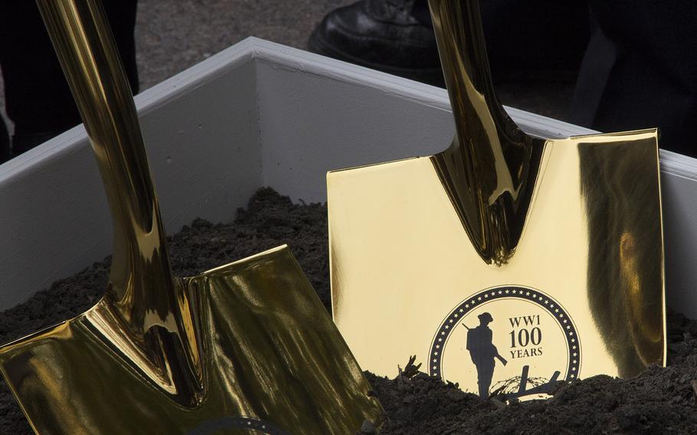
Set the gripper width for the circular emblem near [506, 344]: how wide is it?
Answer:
97 millimeters
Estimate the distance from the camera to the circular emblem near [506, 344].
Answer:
907 millimeters
